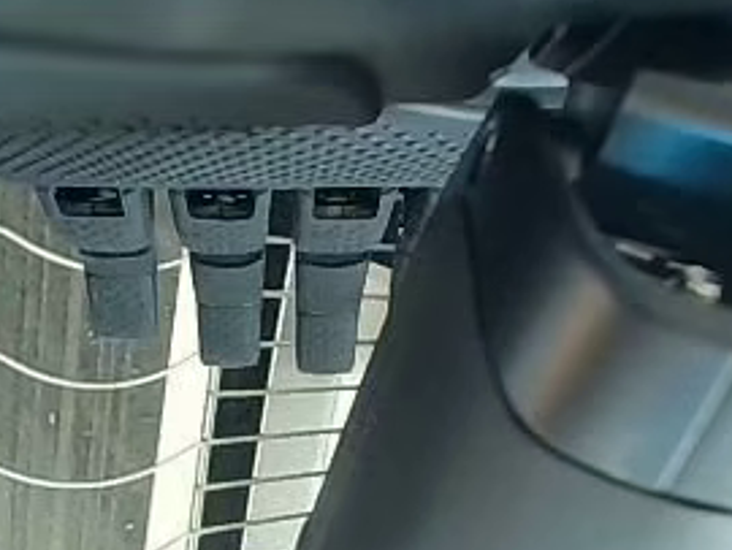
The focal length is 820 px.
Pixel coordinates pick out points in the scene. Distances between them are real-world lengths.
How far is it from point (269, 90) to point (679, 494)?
0.141ft

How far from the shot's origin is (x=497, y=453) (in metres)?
0.06

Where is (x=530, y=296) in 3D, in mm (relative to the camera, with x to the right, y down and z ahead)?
(11, 2, 59)

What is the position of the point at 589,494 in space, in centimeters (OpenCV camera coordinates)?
(1.6, 1.6, 6.0)

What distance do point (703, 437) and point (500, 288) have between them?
17mm

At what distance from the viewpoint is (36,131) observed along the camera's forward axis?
8.4 cm

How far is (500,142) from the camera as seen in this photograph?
0.07 metres

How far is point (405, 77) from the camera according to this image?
0.222 ft

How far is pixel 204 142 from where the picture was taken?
0.325 feet

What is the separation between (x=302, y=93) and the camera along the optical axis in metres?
0.07

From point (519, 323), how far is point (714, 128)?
0.02 metres

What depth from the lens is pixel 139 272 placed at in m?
0.15

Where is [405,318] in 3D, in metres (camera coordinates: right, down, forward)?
(0.003, 0.004, 0.068)

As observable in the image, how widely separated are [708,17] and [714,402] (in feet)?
0.09

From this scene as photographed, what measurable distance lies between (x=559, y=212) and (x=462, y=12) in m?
0.01

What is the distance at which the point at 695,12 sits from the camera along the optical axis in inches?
2.40

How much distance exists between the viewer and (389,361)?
0.226ft

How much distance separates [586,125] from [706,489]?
0.03 meters
